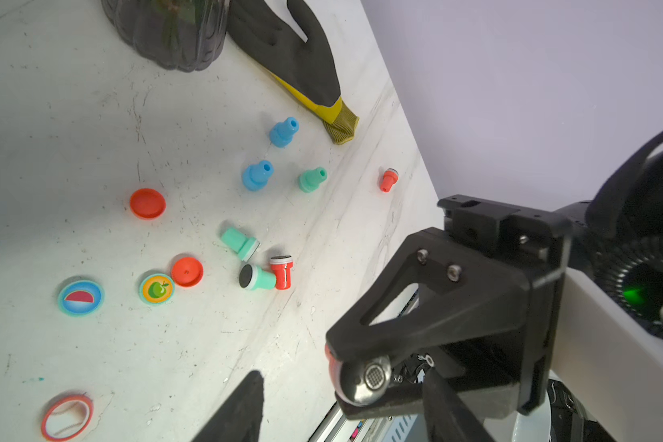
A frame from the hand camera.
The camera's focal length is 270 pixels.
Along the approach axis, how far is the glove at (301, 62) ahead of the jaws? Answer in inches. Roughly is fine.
15 inches
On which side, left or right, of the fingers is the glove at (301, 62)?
left
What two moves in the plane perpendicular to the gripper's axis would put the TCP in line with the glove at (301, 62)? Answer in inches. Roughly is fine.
left: 3 inches; up: 5 inches
